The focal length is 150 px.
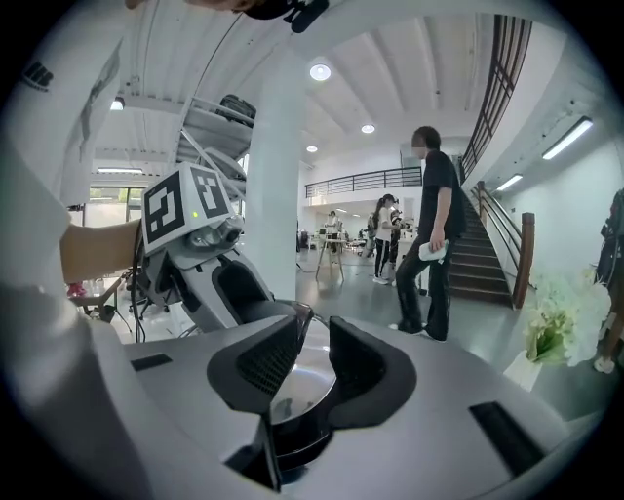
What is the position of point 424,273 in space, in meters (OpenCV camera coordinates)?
(1.650, 0.446, 1.881)

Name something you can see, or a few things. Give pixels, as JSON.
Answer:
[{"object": "dark handle", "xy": [292, 440]}]

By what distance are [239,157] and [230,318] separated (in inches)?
63.08

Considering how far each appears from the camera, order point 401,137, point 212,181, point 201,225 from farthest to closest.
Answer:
point 401,137 > point 212,181 > point 201,225

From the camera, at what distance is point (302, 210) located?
7577mm

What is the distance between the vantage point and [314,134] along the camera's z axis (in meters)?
6.33

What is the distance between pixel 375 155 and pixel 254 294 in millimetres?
7416

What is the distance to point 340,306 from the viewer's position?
5.647 feet

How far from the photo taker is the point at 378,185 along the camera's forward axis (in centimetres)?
583.4

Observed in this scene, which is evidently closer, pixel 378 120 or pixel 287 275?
pixel 287 275

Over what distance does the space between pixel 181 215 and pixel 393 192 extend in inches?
262.19

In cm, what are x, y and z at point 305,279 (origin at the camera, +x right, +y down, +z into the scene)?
(-15.1, 65.8, 267.0)

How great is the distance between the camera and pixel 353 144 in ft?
20.42

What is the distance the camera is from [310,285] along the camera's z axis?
2.38 metres

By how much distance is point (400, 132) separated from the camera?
4865 millimetres

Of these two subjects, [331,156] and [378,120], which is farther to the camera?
[331,156]

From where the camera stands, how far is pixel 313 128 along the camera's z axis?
19.635 ft

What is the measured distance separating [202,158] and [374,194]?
6.36 m
